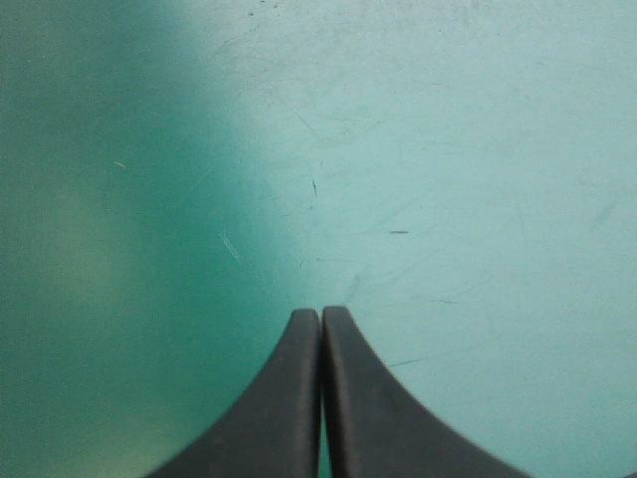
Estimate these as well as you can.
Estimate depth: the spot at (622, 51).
286 mm
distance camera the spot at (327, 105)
287 mm
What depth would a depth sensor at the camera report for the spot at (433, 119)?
277 mm
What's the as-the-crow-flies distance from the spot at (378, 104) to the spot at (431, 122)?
32 mm
